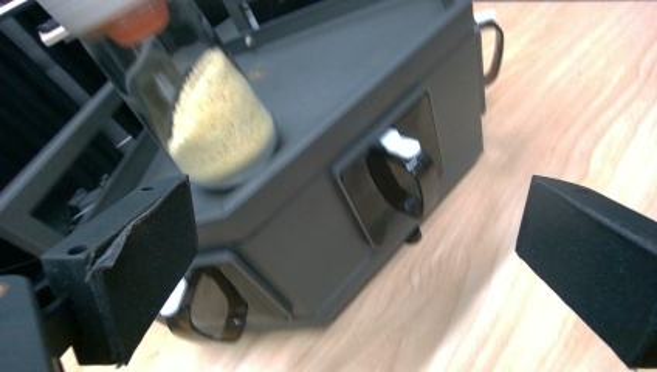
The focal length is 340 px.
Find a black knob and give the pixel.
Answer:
(399, 175)

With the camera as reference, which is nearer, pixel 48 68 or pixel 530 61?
pixel 530 61

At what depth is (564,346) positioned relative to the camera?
0.548ft

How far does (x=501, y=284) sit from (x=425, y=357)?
0.062m

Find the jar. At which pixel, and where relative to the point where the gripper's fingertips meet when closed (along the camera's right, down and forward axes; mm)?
(205,117), offset (-72, -37, 56)

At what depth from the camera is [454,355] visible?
179 mm

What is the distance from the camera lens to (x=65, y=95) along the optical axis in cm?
177.8

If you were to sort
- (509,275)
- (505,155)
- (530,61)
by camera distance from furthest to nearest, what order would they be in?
(530,61) → (505,155) → (509,275)

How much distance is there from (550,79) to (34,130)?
2.151 meters

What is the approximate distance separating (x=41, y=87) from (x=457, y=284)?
7.183 ft

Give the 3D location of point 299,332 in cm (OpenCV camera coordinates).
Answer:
(-1.9, 9.7, 22.2)

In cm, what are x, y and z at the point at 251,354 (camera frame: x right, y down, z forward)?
(-5.2, 11.2, 22.4)

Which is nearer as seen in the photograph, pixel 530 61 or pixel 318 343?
pixel 318 343

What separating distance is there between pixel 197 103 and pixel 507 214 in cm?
20.5

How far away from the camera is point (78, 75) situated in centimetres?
176.9

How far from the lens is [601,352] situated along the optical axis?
0.528ft

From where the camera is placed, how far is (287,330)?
22.5 cm

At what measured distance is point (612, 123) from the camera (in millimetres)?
244

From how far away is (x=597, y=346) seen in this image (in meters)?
0.163
